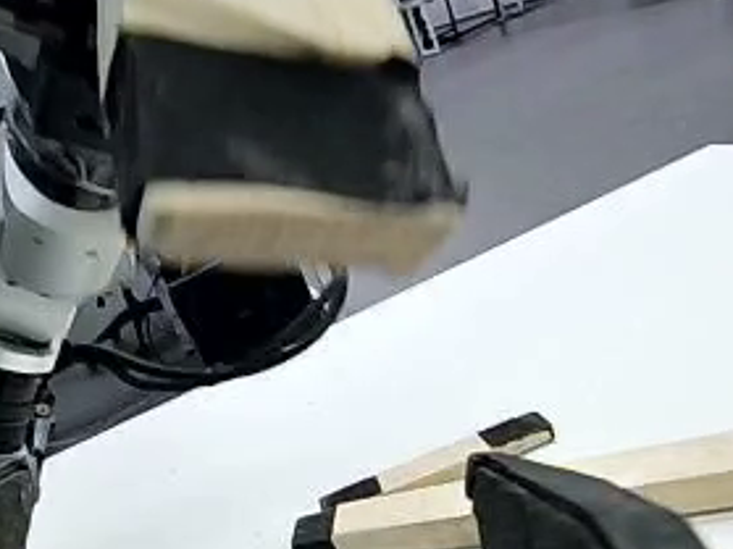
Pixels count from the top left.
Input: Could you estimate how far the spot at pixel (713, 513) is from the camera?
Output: About 35.0 cm from the camera.
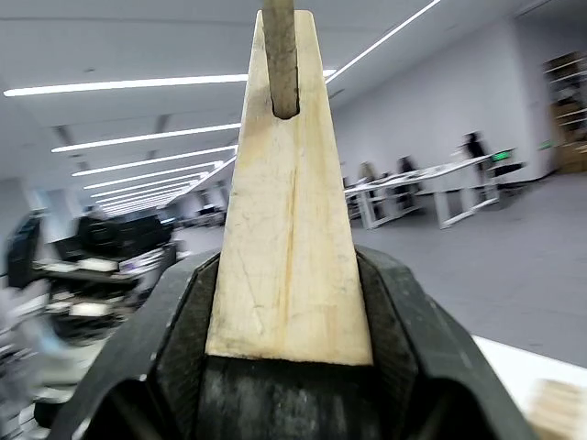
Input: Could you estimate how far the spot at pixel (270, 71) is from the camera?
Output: About 9.5 cm from the camera.
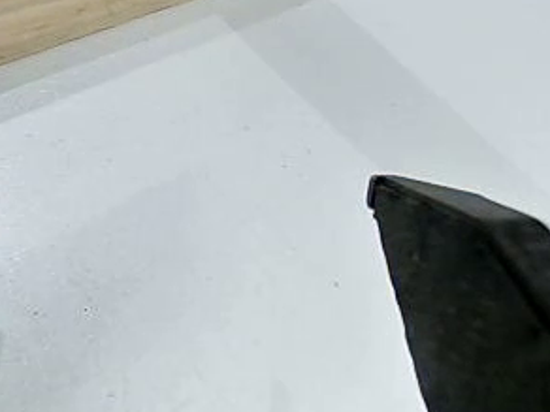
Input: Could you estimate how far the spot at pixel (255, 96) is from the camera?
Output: About 16.0 cm from the camera.
